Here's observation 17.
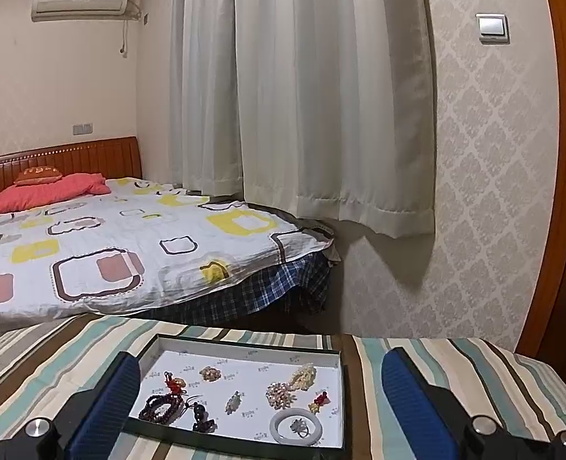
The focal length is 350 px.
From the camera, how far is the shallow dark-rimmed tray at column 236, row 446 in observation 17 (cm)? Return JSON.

{"estimate_cm": 35.4}

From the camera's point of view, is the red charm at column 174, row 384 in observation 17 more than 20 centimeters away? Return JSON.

{"estimate": true}

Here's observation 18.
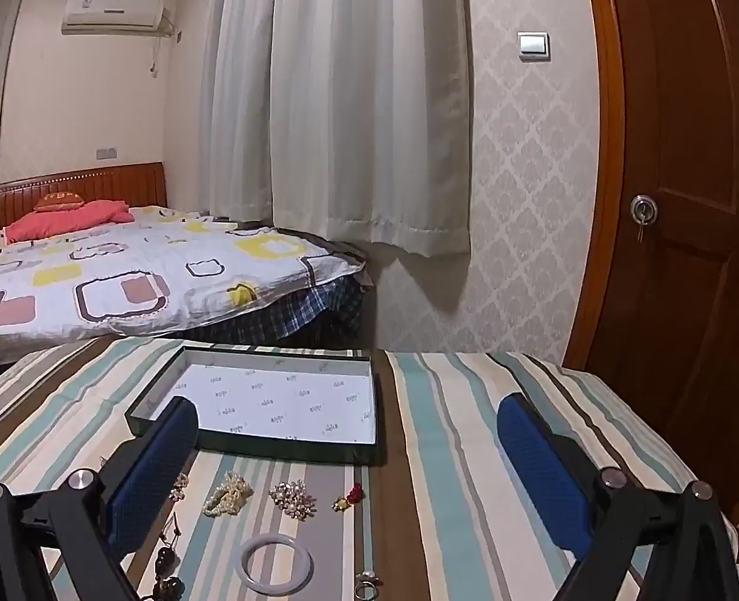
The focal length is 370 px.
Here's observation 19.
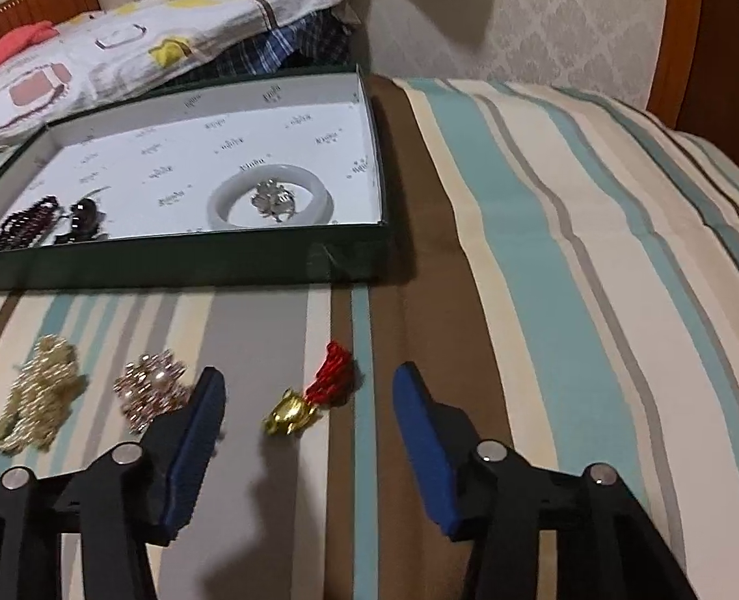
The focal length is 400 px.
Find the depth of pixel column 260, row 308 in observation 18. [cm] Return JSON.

{"estimate_cm": 103.1}

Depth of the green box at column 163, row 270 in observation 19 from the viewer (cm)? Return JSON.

{"estimate_cm": 17.1}

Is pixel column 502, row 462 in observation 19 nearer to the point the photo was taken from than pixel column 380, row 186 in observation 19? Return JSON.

{"estimate": true}

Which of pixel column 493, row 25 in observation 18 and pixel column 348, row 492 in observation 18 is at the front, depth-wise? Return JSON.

{"estimate": "pixel column 348, row 492 in observation 18"}

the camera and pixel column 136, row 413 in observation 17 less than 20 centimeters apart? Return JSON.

{"estimate": false}

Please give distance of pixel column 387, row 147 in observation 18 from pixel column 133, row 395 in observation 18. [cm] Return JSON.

{"estimate_cm": 93.5}

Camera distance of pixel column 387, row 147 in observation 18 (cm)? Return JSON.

{"estimate_cm": 104.8}

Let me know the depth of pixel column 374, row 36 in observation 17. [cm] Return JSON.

{"estimate_cm": 82.4}

